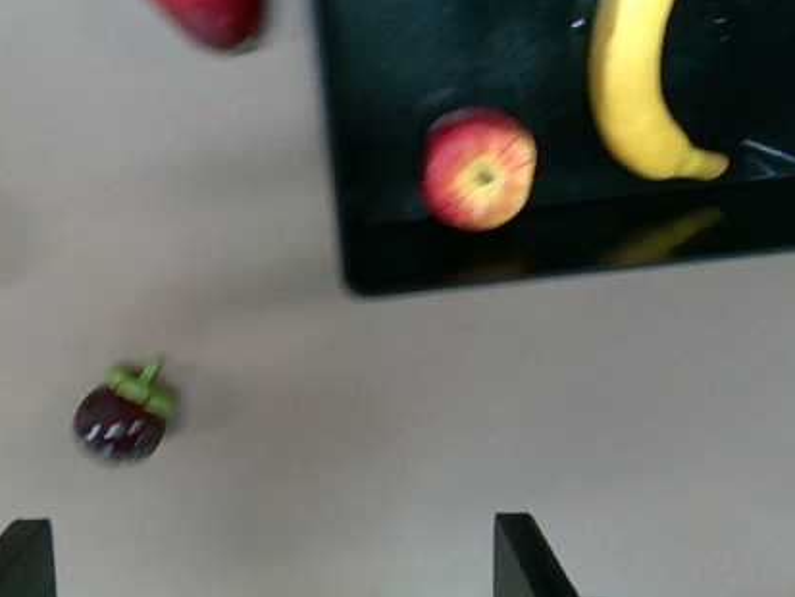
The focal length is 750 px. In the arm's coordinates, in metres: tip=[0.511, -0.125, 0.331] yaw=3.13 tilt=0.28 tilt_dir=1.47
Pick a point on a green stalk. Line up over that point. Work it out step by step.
Green stalk: at (141, 389)
Going straight down, the gripper lands at: (320, 158)
Gap right in the image ≈ -0.124 m
Gap up in the image ≈ -0.151 m
Image right, in the arm's axes = (cos(yaw), sin(yaw)) = (cos(3.13), sin(3.13)) = (-1.000, 0.012)
Image up, in the arm's axes = (-sin(yaw), cos(yaw)) = (-0.012, -1.000)
Move = gap right · image right + gap up · image up = -0.124 · (-1.000, 0.012) + (-0.151) · (-0.012, -1.000) = (0.126, 0.150) m
New position = tip + move = (0.511, -0.125) + (0.126, 0.150) = (0.637, 0.025) m
Distance to move = √(0.126² + 0.150²) = 0.196 m
Lined up to begin with (within 0.02 m)? 0.196 ≥ 0.02, so no
